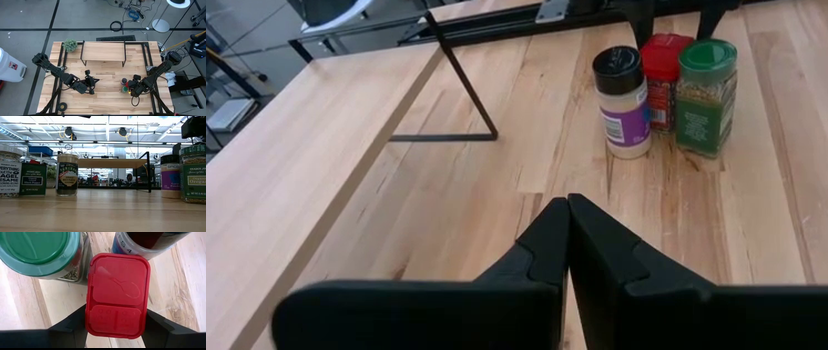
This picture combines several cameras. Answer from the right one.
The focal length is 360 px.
[request] How long is the green-lidded jar located at (704,94), measured along its longest visible side (inches)? Tell me briefly.
[reply] 4.3 inches, roughly.
[request] How wide should I open the fingers to get around the green-lidded jar located at (704,94) (inches)? Answer in a sentence.
[reply] I'd say 2.0 inches.
